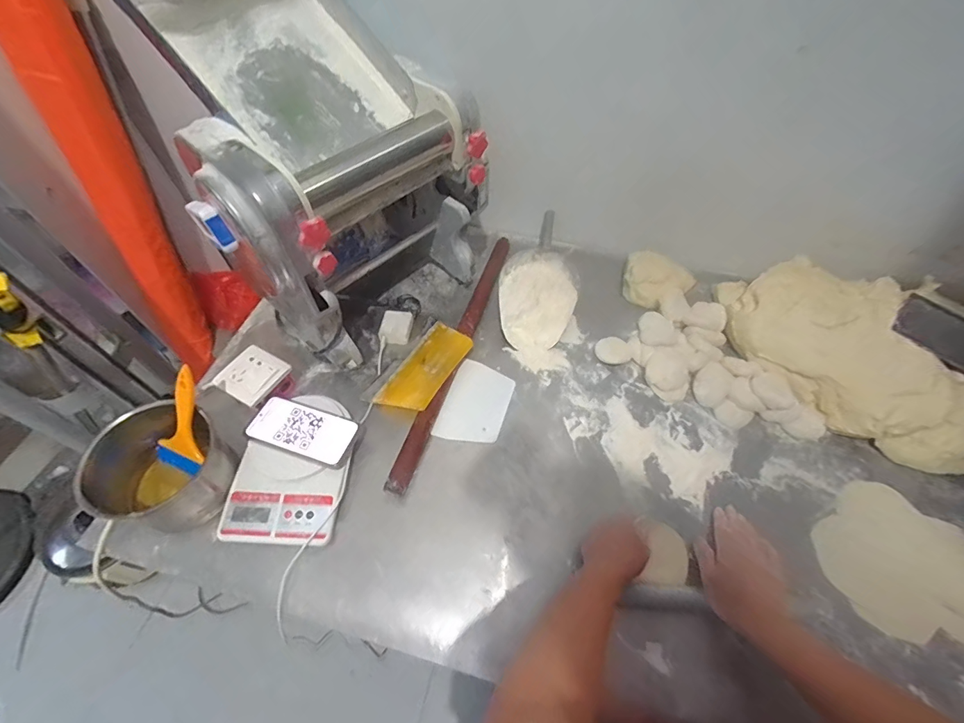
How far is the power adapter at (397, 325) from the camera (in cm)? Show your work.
Opposite edges: (379, 327), (412, 327)
Physical size across the line of sight: about 5.9 cm
Size in the image = 412 - 379 = 33 px
Focal length: about 420 px
Distance = focal length * physical size / size in the image = 420 * 5.9 / 33 = 75.1 cm
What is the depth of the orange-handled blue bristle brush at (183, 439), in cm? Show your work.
Opposite edges: (181, 366), (195, 475)
Physical size across the line of sight: about 14.9 cm
Size in the image = sqrt((195 - 181)^2 + (475 - 366)^2) = 110 px
Distance = focal length * physical size / size in the image = 420 * 14.9 / 110 = 56.9 cm
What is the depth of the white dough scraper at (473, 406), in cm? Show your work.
Opposite edges: (479, 361), (445, 440)
Physical size across the line of sight: about 14.0 cm
Size in the image = sqrt((479 - 445)^2 + (440 - 361)^2) = 86 px
Distance = focal length * physical size / size in the image = 420 * 14.0 / 86 = 68.4 cm
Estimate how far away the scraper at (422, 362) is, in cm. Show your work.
Opposite edges: (459, 331), (394, 407)
Physical size across the line of sight: about 16.6 cm
Size in the image = sqrt((459 - 394)^2 + (407 - 331)^2) = 100 px
Distance = focal length * physical size / size in the image = 420 * 16.6 / 100 = 69.7 cm
